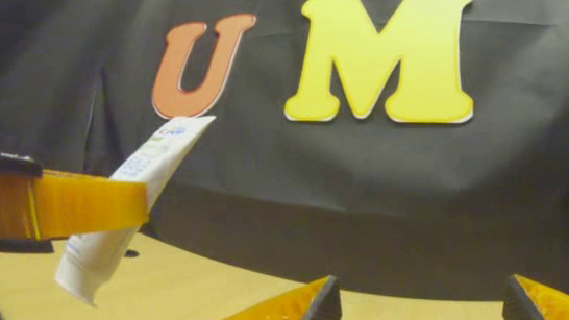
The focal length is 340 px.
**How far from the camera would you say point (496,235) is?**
roughly 43.2 cm

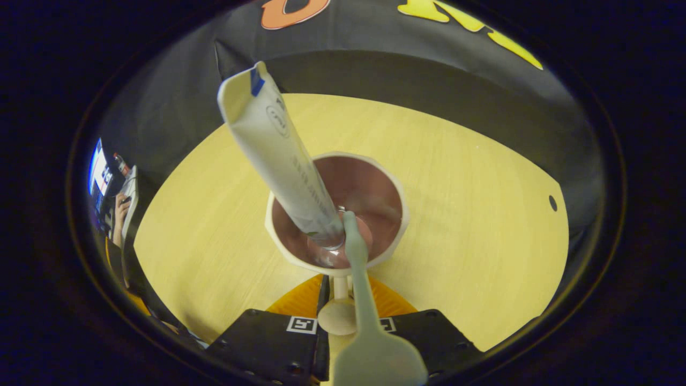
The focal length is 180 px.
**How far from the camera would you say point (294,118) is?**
roughly 32.9 cm

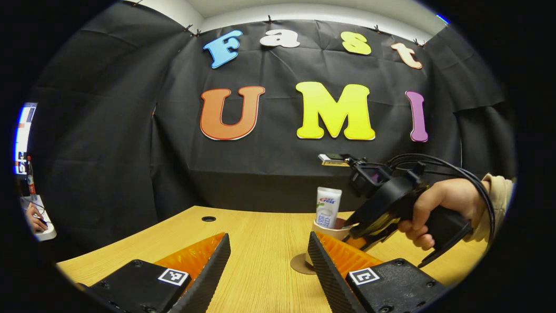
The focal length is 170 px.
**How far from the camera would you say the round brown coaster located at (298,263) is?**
roughly 28.2 cm

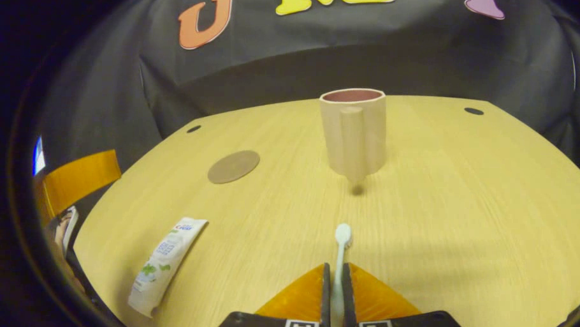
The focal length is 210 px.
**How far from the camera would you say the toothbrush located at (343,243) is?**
roughly 15.4 cm

